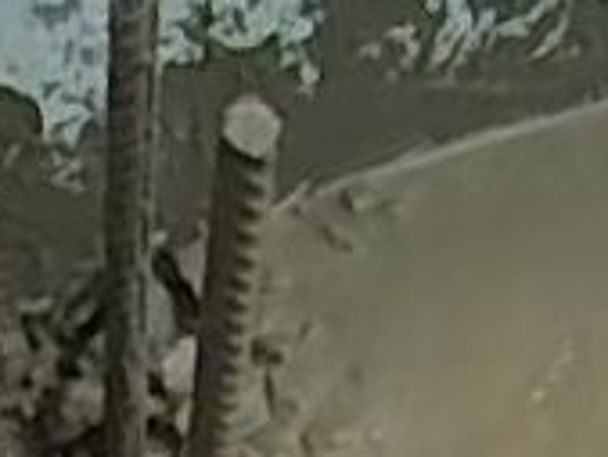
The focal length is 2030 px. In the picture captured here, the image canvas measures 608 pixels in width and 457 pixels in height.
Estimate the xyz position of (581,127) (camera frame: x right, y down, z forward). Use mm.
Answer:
(101, -37, 760)

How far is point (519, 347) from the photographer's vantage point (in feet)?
2.29

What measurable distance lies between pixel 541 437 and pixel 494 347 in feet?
0.13

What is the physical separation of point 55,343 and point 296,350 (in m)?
0.09

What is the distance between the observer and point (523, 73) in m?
0.73

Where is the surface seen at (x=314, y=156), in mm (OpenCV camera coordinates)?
(4, -25, 718)

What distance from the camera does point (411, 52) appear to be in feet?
2.27

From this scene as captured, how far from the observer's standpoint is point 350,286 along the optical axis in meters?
0.71

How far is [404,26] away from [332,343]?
0.11 m

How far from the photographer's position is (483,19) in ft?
2.29

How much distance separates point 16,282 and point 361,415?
127mm

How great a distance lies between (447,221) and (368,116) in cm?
4.8

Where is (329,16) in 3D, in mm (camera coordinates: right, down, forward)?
(8, -68, 661)

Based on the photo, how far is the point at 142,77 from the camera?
0.51 m

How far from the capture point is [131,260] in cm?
57.3

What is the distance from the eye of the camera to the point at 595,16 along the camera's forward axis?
0.72m

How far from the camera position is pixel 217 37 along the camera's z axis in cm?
64.4
